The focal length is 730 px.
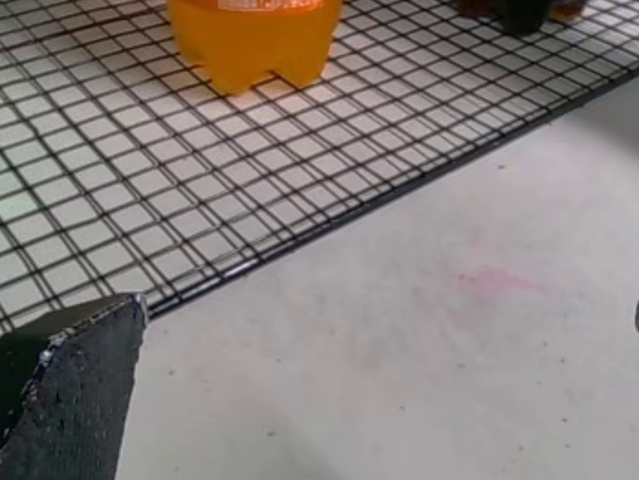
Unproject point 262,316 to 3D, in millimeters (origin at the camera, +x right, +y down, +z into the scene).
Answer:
(-14, 19, 182)

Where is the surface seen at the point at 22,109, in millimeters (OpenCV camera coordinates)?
(-102, -45, 252)

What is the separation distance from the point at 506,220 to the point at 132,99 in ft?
0.446

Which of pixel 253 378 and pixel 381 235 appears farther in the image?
pixel 381 235

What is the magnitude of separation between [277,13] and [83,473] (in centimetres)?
18.8

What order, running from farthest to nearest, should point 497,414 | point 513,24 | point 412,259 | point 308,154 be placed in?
point 513,24, point 308,154, point 412,259, point 497,414

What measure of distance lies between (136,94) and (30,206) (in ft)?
0.217

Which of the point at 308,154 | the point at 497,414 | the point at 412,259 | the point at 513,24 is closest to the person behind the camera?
the point at 497,414

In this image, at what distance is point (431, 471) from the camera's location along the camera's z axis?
151mm

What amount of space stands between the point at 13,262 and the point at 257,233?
6.6cm

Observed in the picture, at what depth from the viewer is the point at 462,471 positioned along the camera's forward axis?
151 millimetres

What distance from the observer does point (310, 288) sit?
0.190 meters

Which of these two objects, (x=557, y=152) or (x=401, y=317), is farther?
(x=557, y=152)

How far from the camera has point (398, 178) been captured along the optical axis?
0.228 metres

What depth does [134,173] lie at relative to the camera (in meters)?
0.227

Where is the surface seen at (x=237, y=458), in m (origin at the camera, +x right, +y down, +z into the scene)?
(-0.017, 0.046, 0.151)

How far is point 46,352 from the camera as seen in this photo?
7.2cm

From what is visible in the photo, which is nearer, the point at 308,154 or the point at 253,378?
the point at 253,378

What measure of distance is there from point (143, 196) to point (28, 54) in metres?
0.103

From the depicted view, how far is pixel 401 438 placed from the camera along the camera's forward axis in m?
0.157

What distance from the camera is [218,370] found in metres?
0.169

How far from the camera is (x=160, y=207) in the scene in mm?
214

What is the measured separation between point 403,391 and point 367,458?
20 millimetres
